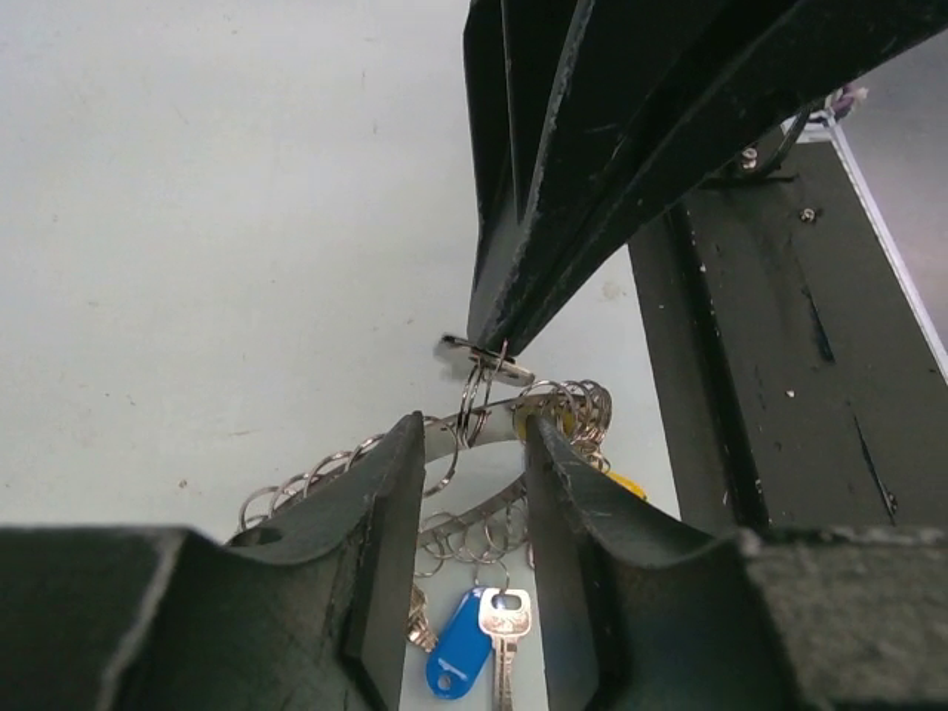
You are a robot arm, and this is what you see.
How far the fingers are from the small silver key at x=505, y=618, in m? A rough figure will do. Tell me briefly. The small silver key at x=505, y=618 lies roughly 0.15 meters from the fingertips.
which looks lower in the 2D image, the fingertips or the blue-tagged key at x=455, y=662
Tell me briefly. In the 2D image, the blue-tagged key at x=455, y=662 appears lower than the fingertips.
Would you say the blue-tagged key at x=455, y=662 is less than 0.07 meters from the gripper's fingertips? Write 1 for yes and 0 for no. 0
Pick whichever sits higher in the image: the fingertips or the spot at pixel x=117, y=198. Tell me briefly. The spot at pixel x=117, y=198 is higher in the image.
